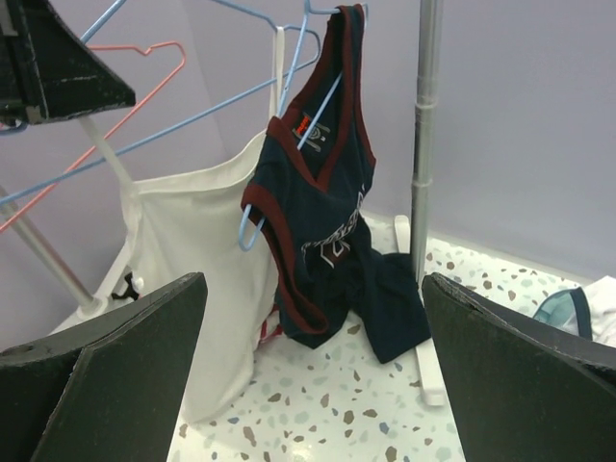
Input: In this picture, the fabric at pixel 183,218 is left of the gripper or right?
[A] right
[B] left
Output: [B] left
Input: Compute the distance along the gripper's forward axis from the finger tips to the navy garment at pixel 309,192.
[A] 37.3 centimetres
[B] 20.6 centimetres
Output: [B] 20.6 centimetres
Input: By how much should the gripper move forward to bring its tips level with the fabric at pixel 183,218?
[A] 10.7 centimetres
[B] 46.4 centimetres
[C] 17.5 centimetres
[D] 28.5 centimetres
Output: [C] 17.5 centimetres
